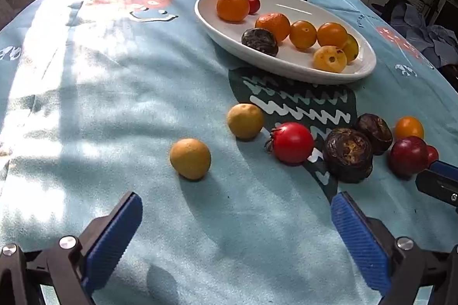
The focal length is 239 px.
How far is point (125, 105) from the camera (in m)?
0.185
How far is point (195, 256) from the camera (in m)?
0.120
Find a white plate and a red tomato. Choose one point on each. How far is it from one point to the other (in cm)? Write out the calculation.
White plate: at (220, 37), depth ≈ 22.6 cm
Red tomato: at (292, 142), depth ≈ 16.6 cm
Difference in the image plane ≈ 11.4 cm
Depth difference = 22.6 - 16.6 = 6.0 cm
Distance = √(difference in the image plane² + depth difference²) = √(11.4² + 6.0²) = 12.9 cm
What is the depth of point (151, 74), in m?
0.219
